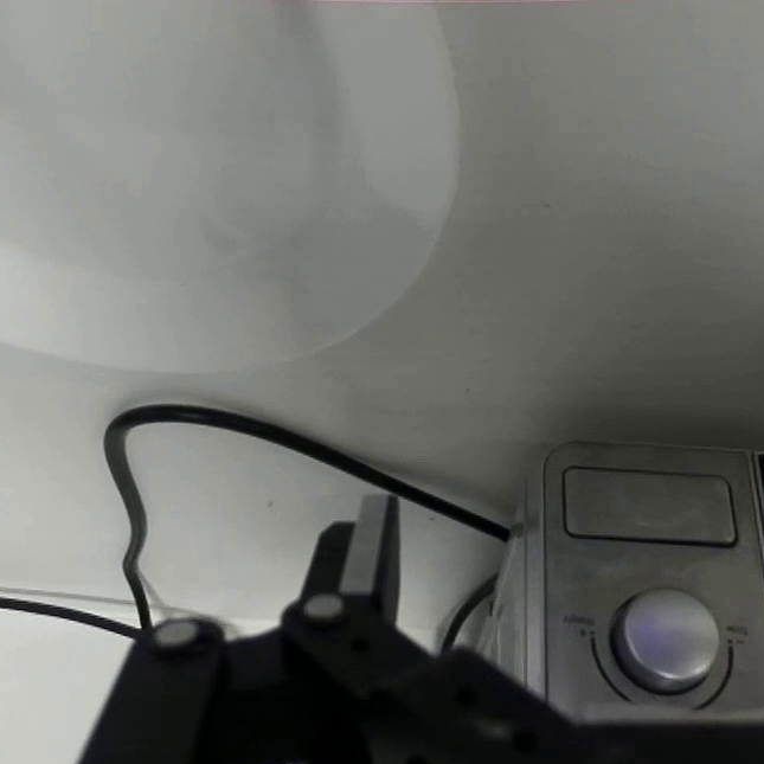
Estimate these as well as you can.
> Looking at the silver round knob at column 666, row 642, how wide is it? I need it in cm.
3.4 cm.
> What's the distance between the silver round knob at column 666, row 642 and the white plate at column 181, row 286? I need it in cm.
18.5 cm.
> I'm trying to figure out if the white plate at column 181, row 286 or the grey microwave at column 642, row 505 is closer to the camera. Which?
The white plate.
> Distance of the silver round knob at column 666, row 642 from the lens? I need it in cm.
25.1 cm.
